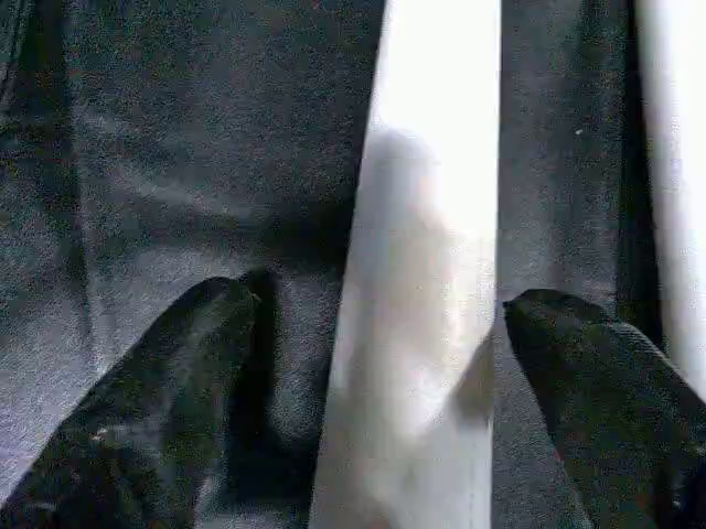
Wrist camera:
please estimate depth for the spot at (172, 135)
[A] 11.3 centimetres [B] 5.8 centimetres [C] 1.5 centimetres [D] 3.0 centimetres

A

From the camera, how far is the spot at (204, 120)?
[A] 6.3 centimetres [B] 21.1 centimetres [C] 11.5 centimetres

C

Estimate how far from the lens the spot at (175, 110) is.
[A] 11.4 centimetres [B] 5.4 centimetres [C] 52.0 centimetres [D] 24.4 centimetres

A

